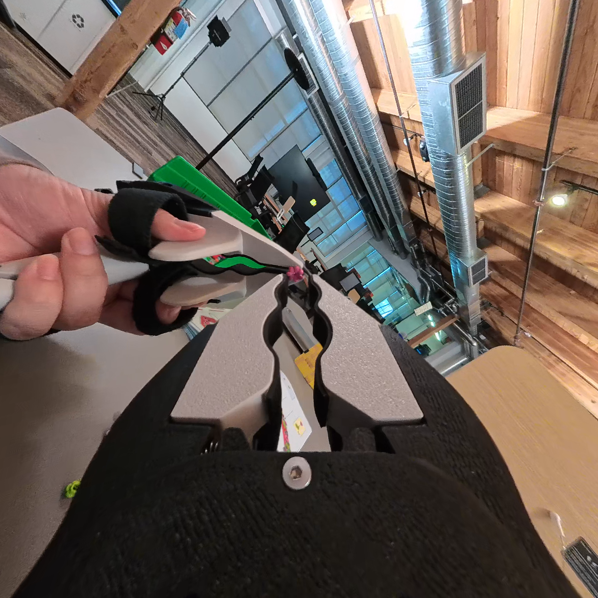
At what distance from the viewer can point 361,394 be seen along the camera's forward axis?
70 millimetres

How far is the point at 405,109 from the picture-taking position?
3825mm

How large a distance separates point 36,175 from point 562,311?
5.256 metres

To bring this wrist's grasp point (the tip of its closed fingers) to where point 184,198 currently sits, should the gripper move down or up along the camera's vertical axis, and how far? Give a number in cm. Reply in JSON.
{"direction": "up", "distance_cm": 4.9}

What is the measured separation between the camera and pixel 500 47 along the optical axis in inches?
95.43

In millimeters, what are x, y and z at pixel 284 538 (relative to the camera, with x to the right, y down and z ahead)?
(-2, 40, 42)

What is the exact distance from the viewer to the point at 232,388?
0.236ft

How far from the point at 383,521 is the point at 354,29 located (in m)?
5.766

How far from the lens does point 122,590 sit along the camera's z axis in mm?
37

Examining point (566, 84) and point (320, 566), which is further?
point (566, 84)

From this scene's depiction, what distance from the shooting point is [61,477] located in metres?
0.148

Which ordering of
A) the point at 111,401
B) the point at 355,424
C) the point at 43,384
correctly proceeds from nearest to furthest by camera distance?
the point at 355,424, the point at 43,384, the point at 111,401

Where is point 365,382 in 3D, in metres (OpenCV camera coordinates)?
(0.019, 0.024, 0.073)

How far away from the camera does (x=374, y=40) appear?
369.8 centimetres

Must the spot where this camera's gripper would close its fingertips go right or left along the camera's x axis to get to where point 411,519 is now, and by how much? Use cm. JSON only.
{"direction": "right", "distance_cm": 2.0}

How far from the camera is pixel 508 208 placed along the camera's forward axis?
3.471 m

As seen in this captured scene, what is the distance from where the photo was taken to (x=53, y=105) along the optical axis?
191.8 centimetres

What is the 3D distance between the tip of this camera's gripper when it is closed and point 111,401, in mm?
178

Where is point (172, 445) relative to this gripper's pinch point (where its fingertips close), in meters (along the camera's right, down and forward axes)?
(-0.029, 0.048, -0.095)

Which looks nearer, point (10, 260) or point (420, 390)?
point (420, 390)

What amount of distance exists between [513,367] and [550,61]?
3274 mm

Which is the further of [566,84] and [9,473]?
[566,84]

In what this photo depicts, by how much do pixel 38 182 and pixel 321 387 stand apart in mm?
166

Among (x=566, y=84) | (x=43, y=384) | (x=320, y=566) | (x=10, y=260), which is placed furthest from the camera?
(x=566, y=84)

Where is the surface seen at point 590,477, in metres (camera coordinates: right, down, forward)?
(0.430, 0.263, 0.369)

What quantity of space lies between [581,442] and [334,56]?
507.6 cm

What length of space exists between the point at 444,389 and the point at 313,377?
1.537 feet
